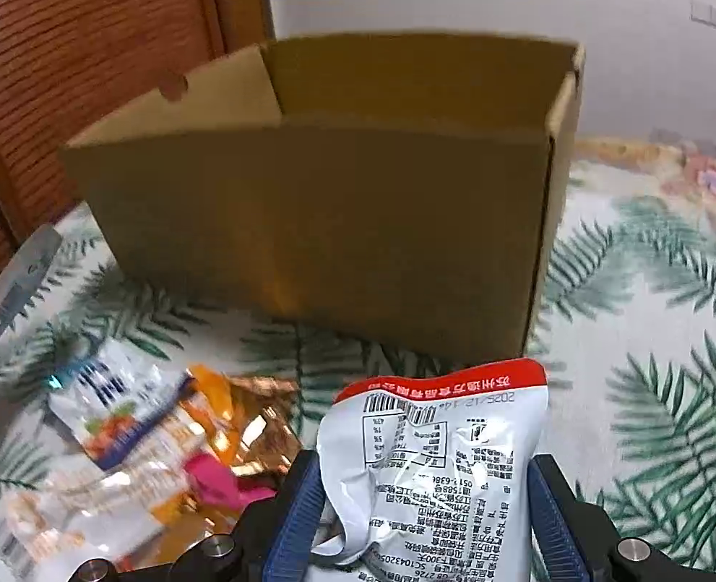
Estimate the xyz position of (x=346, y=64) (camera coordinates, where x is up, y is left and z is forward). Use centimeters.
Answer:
(21.1, 1.7, 37.9)

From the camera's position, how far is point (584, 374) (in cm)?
19.9

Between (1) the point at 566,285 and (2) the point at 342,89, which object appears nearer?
(1) the point at 566,285

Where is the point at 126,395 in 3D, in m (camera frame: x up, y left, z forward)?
(-0.049, 0.120, 0.202)

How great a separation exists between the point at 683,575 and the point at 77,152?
344 mm

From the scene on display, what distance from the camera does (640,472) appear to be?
0.154 m

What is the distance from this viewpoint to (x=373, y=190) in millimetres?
168

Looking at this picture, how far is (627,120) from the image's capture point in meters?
1.580

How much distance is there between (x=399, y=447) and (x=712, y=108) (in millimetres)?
2073

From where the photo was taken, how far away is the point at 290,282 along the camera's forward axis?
234 mm

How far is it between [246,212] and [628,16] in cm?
187.9

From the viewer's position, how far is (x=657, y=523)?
0.134 m

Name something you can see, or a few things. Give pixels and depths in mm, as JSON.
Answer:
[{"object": "open cardboard box", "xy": [349, 227], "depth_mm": 187}, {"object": "white foil packet", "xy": [436, 503], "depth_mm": 105}]

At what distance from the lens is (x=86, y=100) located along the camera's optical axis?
78.2 cm

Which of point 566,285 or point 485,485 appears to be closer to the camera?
point 485,485

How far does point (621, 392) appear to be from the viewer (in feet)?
0.614

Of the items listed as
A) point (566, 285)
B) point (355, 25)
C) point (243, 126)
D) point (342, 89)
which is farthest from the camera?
point (355, 25)

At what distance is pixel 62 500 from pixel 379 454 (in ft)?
0.474
